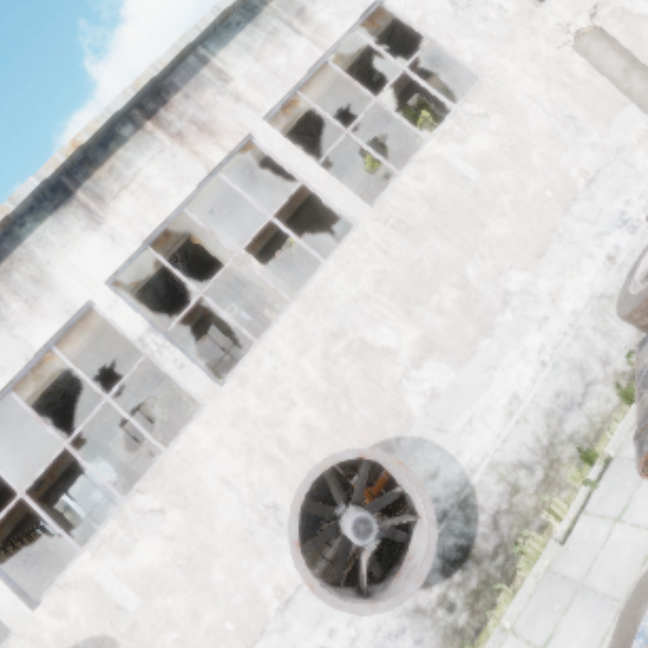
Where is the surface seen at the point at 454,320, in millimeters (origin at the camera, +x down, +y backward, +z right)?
(-155, -12099, 2231)

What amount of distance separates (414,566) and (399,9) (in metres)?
10.0

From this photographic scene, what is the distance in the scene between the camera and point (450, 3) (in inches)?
510

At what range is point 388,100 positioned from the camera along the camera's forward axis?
29.0 m

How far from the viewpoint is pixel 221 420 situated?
11310mm

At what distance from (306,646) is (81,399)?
1956 centimetres

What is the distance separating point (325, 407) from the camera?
1158cm

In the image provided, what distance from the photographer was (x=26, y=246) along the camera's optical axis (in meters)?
11.2

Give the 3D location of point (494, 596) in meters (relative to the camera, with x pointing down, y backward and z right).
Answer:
(4.03, -11.61, 2.58)

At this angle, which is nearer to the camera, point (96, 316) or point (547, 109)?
point (547, 109)

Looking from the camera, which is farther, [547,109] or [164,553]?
[547,109]

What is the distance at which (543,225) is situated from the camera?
41.3ft

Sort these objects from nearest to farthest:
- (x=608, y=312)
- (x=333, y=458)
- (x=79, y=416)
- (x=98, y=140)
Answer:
(x=333, y=458) < (x=98, y=140) < (x=608, y=312) < (x=79, y=416)

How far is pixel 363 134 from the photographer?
2824cm

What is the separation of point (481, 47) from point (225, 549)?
1018 centimetres

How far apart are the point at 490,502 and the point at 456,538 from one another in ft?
2.60

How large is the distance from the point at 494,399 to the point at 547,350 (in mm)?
1313

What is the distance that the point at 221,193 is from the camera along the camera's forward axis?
1474cm

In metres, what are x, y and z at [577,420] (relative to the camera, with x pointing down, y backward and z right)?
(1.49, -12.19, 4.23)

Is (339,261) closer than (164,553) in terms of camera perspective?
No

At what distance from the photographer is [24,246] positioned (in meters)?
11.2

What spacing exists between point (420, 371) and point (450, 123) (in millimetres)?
4682

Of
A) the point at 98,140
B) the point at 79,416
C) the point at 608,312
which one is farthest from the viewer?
the point at 79,416
